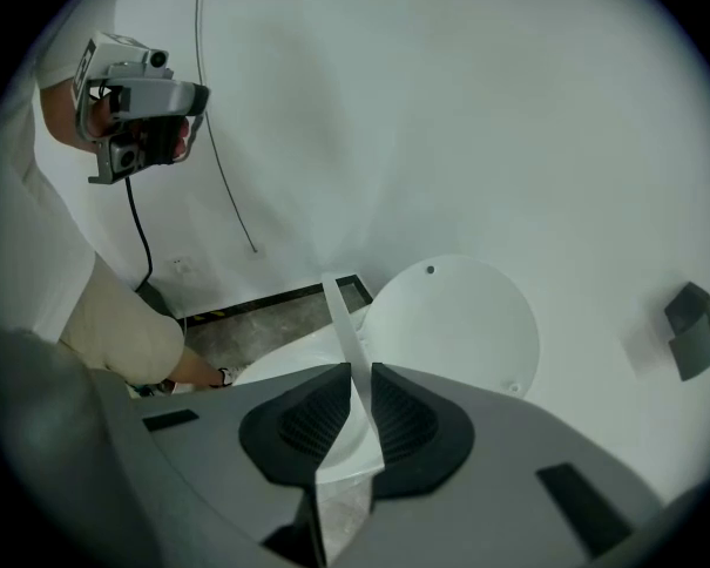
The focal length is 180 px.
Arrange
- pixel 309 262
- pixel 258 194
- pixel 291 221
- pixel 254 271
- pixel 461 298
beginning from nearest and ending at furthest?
pixel 461 298, pixel 258 194, pixel 291 221, pixel 254 271, pixel 309 262

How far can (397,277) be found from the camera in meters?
0.41

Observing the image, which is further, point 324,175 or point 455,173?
point 324,175

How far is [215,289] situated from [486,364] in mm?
1027

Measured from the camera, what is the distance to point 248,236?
660 mm

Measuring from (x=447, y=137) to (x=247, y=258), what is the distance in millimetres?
933

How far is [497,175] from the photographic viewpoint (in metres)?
0.37

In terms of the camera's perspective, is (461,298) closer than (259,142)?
Yes

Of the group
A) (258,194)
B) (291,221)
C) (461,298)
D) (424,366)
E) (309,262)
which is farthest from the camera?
(309,262)

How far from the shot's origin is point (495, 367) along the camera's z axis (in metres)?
0.23

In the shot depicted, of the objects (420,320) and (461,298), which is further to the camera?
(420,320)

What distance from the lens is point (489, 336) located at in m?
0.25

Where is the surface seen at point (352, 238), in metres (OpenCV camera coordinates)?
(-0.014, -0.253, 0.972)

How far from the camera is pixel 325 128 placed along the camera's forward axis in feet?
1.64

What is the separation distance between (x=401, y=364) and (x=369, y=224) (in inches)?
29.94

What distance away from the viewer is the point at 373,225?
93.4 centimetres

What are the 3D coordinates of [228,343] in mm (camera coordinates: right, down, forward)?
(-666, 316, 804)

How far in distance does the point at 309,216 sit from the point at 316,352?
0.56 m

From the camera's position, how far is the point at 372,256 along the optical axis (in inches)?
39.63

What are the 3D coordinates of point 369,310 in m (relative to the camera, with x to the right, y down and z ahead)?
(0.040, 0.075, 0.497)

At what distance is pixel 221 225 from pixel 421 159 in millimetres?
815

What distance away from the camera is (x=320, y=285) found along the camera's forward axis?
110.5cm

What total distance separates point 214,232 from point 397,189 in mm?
786
